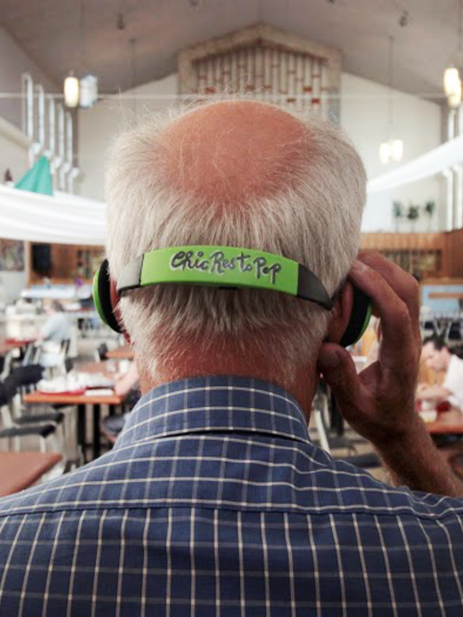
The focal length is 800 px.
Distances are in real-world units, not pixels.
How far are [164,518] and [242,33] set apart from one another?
68.9ft

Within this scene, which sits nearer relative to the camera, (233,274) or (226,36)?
(233,274)

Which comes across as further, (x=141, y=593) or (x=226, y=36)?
(x=226, y=36)

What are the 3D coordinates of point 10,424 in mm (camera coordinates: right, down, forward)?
(-1619, 852, 5820)

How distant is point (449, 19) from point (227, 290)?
15.7 meters

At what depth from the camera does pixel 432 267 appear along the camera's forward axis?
20.7 metres

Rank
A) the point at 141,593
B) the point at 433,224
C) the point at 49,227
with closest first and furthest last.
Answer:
the point at 141,593
the point at 49,227
the point at 433,224

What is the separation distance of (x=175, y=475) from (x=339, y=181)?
36 cm

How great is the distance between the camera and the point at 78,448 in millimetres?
5977

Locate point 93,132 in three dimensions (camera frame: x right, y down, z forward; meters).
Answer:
(-3.90, -4.98, 22.56)

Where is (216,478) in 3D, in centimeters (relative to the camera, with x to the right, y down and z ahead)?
(-1, 15, 72)

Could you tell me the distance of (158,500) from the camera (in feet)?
2.32

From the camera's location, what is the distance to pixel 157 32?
711 inches

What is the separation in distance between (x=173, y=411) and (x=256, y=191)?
24 centimetres

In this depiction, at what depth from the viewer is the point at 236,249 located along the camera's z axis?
0.76 meters

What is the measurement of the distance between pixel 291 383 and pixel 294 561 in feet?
0.66

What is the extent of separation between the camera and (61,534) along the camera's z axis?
70 centimetres

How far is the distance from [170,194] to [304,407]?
0.27 m

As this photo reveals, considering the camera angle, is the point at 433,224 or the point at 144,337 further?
the point at 433,224

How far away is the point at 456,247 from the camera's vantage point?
1986 centimetres

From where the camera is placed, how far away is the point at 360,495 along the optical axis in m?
0.74

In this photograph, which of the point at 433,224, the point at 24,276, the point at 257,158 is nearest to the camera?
the point at 257,158

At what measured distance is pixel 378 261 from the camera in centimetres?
97
